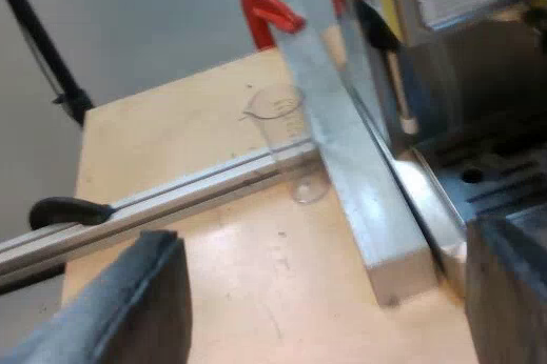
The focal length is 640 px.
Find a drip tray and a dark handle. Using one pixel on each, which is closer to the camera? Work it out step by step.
Drip tray: at (512, 164), depth ≈ 51.7 cm
Dark handle: at (52, 210), depth ≈ 64.1 cm
Depths: 51.7 < 64.1
Answer: drip tray
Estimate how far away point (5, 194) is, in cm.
129.9
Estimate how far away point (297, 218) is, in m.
0.612
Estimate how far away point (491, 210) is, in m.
0.486
